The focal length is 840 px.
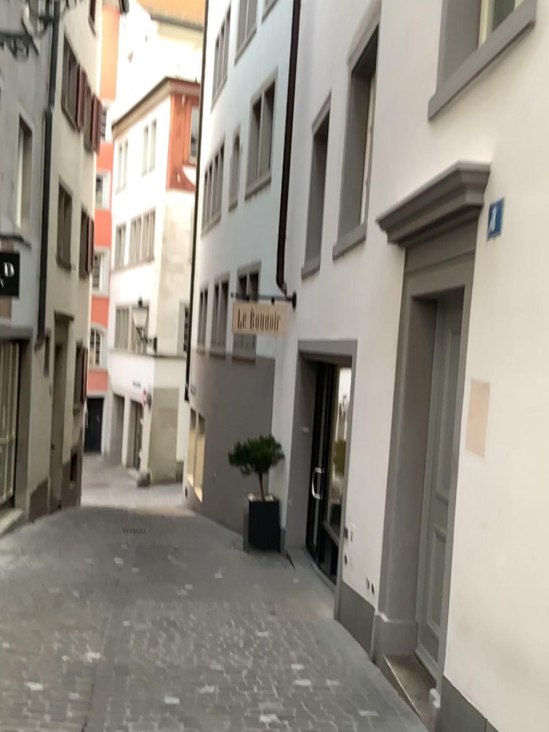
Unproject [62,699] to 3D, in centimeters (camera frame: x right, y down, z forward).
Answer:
(-110, 173, 428)

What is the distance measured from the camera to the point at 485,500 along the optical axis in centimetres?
360

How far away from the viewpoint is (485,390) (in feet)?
12.1

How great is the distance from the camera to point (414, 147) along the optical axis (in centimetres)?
496

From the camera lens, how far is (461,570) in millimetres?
3890

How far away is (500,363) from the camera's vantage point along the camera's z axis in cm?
352

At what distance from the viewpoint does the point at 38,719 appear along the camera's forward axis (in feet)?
13.1

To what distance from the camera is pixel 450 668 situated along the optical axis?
398 centimetres

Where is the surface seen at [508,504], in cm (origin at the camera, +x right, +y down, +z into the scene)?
(93, 55, 332)

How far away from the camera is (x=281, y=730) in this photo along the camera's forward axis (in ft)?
13.1

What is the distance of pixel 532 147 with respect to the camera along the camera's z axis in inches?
130

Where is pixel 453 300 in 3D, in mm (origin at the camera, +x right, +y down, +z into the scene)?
(944, -343, 4425)
